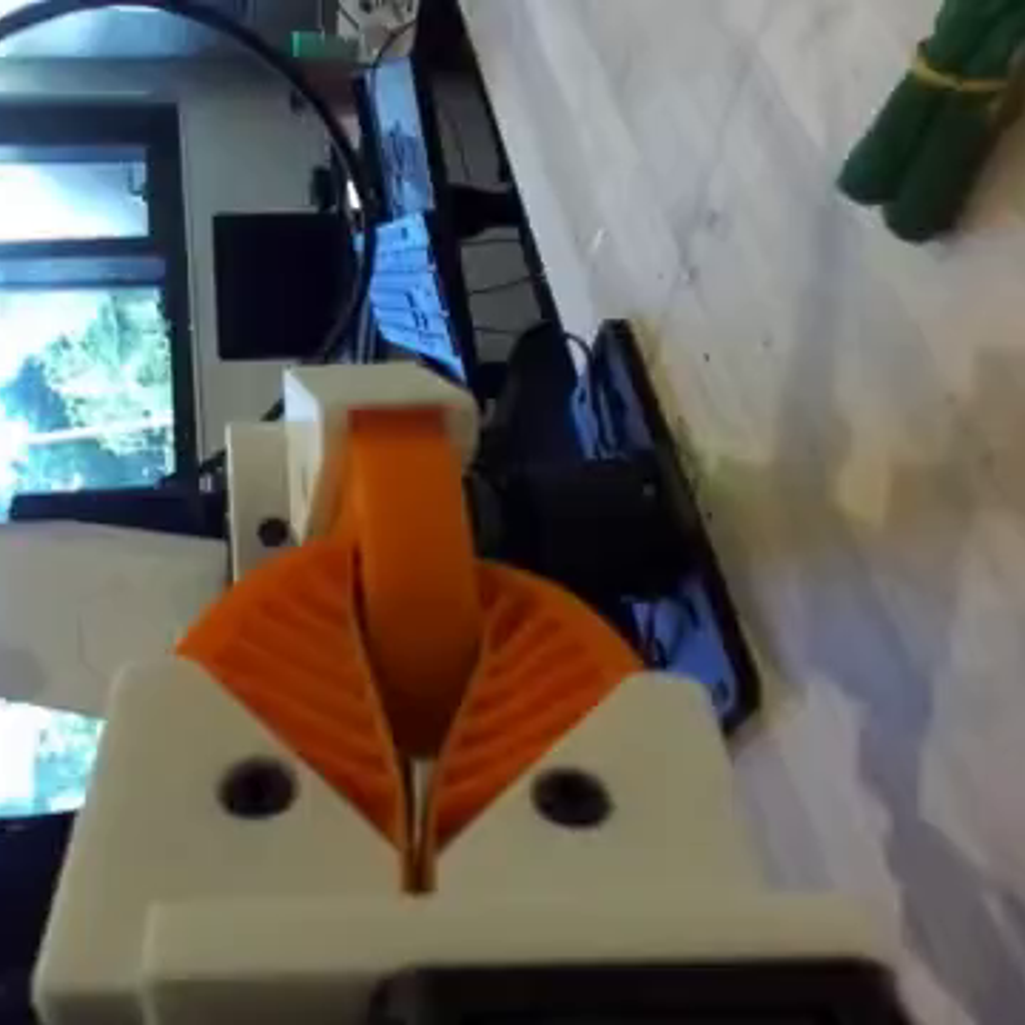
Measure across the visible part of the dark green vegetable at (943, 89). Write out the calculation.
Actual size ~ 2.9 cm
Edges: (909, 69), (1004, 126)
Size in pixels = sqrt((1004 - 909)**2 + (126 - 69)**2) = 111 px
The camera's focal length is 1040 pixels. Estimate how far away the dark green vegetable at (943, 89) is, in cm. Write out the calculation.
Distance from the camera = focal length * actual size / size in pixels = 1040 * 2.9 / 111 = 27.2 cm
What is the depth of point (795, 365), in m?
0.374
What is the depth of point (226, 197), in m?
3.361
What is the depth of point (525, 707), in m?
0.162
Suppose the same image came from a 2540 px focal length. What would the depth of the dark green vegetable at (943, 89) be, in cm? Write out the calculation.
Distance from the camera = focal length * actual size / size in pixels = 2540 * 2.9 / 111 = 66.4 cm
